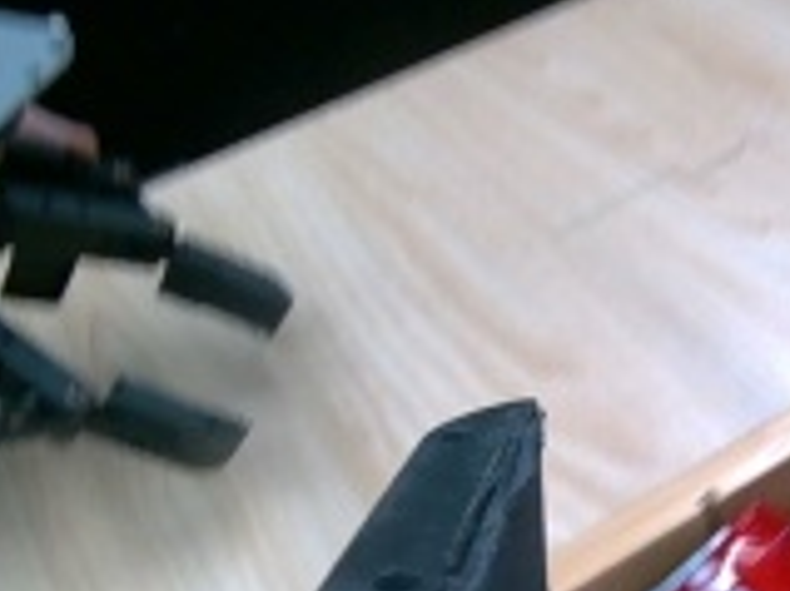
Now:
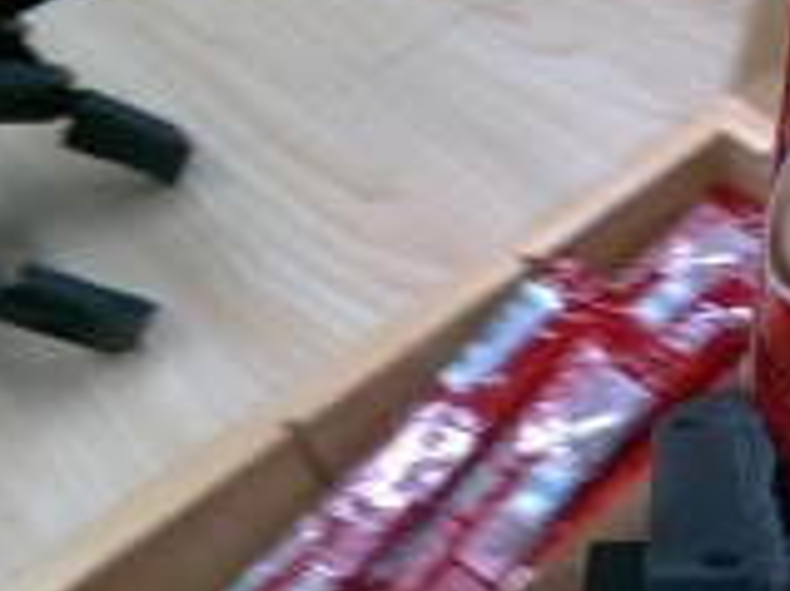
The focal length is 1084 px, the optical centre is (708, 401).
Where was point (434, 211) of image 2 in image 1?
[609, 392]
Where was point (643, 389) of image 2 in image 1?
out of view
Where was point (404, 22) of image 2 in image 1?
[599, 184]
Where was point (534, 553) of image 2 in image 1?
out of view
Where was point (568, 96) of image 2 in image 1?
[761, 278]
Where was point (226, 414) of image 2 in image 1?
out of view
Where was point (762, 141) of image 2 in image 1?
out of view
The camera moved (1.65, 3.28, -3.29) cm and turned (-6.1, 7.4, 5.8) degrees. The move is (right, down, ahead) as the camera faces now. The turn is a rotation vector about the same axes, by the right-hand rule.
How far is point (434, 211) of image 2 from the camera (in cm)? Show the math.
In image 1: (609, 392)
Lens distortion: small
Corrected for the turn = (609, 392) rotated by (6.1, -7.4, -5.8) degrees = (458, 292)
Disparity in y = 292 − 211 = 81 px
Pixels from centre = 292 − 401 = -109 px
Depth = (focal length × move down − pixels from centre × move ahead) / disparity = (1084 × 3.28 − (-109) × (-3.29)) / 81 = (3555.52 − 358.61) / 81 = 3196.91 / 81 = 39.5 cm
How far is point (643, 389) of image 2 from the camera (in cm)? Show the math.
In image 1: out of view, so can't triangulate
Estimated depth ≈ 24.5 cm
